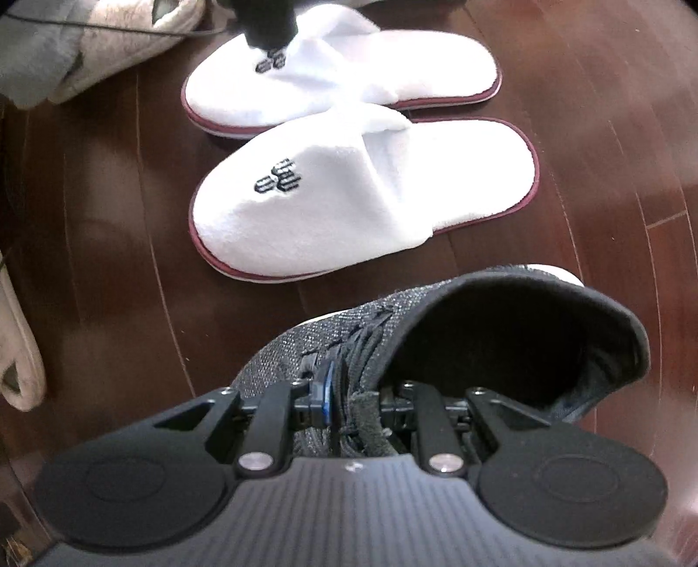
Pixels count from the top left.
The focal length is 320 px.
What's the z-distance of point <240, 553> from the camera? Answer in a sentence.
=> From where the picture was taken, point <240, 553> is about 34 mm away.
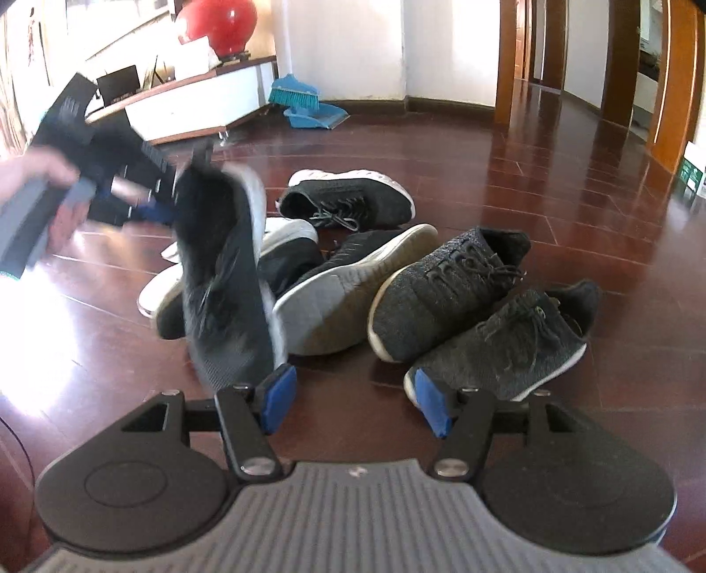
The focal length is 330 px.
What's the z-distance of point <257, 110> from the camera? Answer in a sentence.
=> From where the picture was taken, point <257, 110> is about 1222 mm away.
